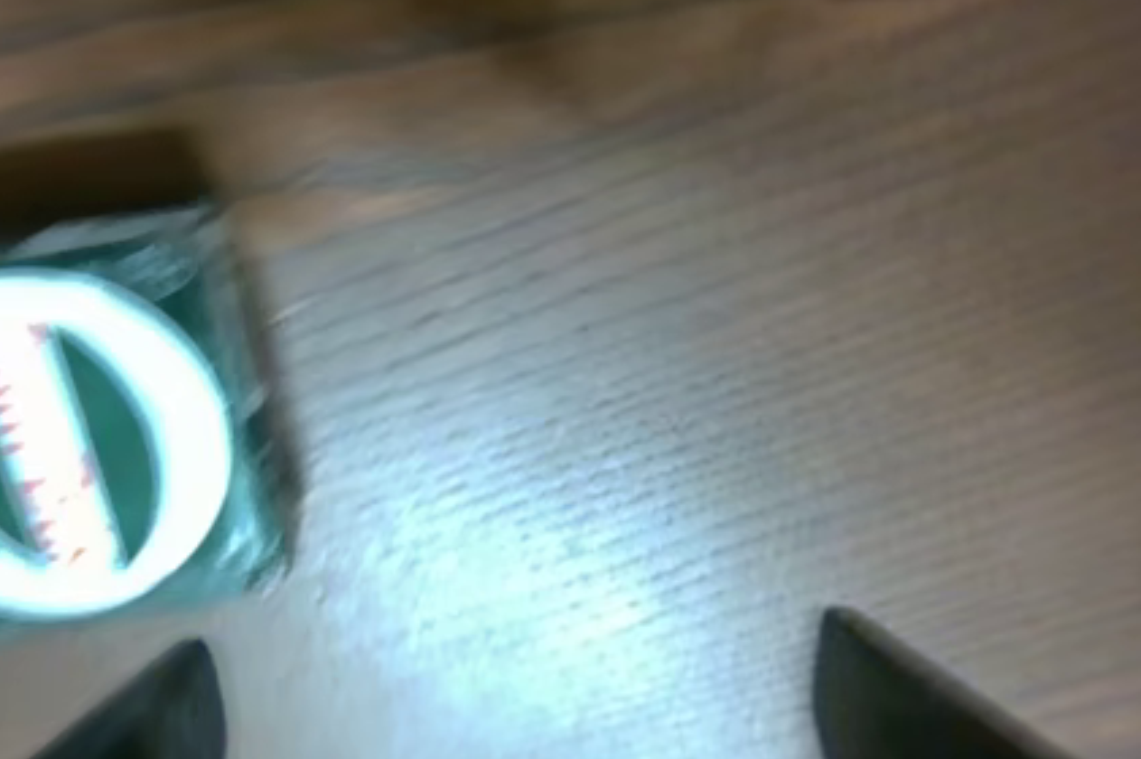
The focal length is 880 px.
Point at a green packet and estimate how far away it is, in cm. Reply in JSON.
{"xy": [58, 464], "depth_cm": 12.8}
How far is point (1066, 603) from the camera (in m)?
0.19
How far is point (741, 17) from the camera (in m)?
0.15
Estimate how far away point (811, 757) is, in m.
0.20
